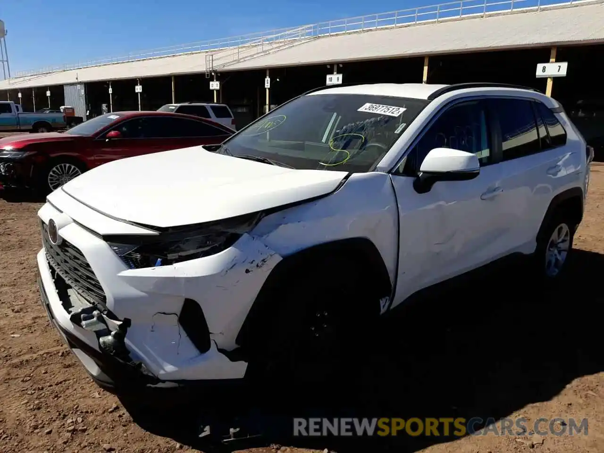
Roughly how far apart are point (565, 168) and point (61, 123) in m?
24.6

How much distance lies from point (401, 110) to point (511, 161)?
1.10 metres

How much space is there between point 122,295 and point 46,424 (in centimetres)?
107

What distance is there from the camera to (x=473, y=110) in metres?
3.47

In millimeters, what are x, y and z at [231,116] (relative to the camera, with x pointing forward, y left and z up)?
(17766, 2592, 4031)

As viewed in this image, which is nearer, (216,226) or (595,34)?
(216,226)

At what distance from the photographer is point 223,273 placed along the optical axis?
6.69 feet

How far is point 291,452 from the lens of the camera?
2402 mm

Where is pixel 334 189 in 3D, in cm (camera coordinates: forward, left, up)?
(248, -17, 19)

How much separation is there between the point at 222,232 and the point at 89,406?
1405 millimetres

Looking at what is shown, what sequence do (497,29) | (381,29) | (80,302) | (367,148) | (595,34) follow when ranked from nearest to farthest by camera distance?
(80,302), (367,148), (595,34), (497,29), (381,29)

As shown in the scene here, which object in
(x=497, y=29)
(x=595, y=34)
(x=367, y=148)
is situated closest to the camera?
(x=367, y=148)

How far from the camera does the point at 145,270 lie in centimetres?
203

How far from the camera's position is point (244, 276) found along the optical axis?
6.85ft

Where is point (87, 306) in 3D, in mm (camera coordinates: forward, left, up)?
(2277, 1010, -379)

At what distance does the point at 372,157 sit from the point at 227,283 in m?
1.27

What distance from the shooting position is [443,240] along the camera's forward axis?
3031 millimetres

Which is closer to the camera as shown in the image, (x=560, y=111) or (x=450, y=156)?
(x=450, y=156)

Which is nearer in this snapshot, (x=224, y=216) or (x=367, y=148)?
(x=224, y=216)

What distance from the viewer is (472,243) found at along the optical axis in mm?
3307

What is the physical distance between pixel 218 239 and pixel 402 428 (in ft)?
4.83

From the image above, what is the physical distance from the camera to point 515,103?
3.93 meters

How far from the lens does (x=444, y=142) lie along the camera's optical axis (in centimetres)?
320
